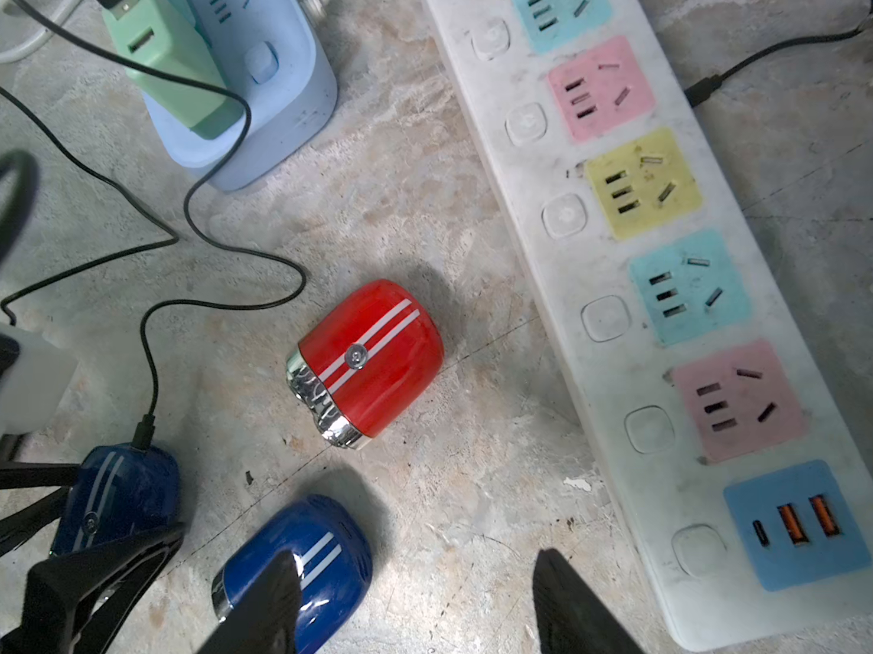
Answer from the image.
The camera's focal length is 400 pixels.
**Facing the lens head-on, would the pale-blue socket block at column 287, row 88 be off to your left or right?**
right

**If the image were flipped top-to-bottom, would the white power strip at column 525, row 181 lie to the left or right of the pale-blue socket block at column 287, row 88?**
right

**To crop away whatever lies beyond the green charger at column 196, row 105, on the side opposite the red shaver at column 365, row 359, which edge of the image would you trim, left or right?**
left

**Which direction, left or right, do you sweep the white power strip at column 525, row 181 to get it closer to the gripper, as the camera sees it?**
left

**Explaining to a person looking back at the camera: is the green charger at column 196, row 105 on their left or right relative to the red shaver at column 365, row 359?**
right

